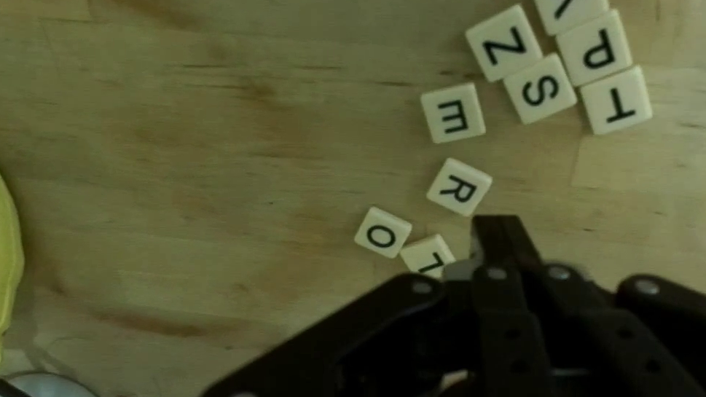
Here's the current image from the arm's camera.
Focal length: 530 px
the spot at column 89, row 288 depth from viewpoint	27.8 cm
depth reading for the spot at column 44, row 208	25.4 cm
nearer the camera, the spot at column 589, row 165 or the spot at column 543, row 392	The spot at column 543, row 392
range to the spot at column 350, row 235	22.4 cm
depth of the spot at column 111, row 28	19.6 cm
the spot at column 672, row 146 depth value	17.3 cm
